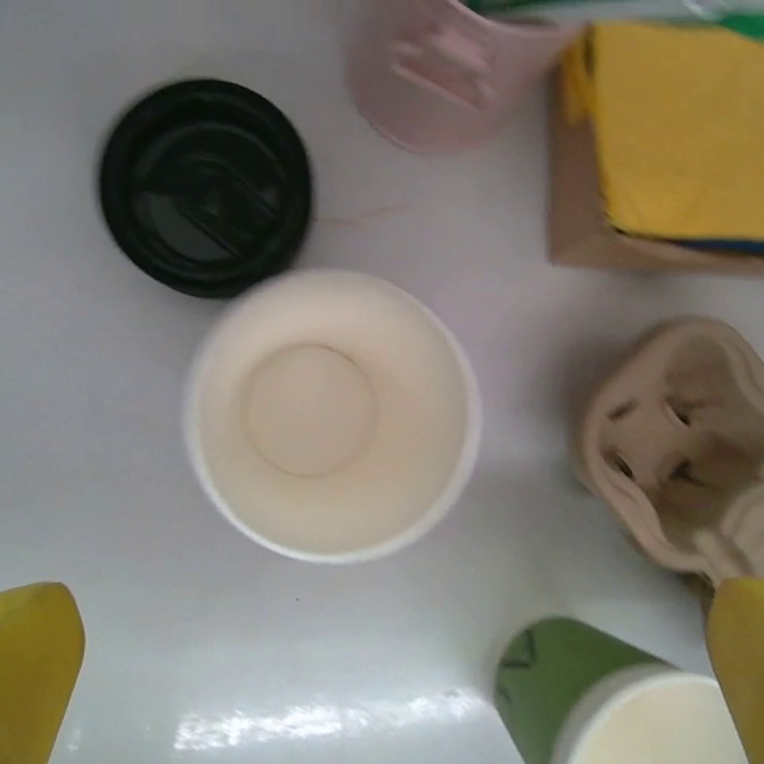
Operator: Wedging a spacer between the lid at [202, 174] and the pink cup, should it be placed just left or right of the pink cup in the image?
Robot: Left.
Operator: Is 'go right' good advice for getting the gripper to the lid, judging by the camera view?
Robot: No.
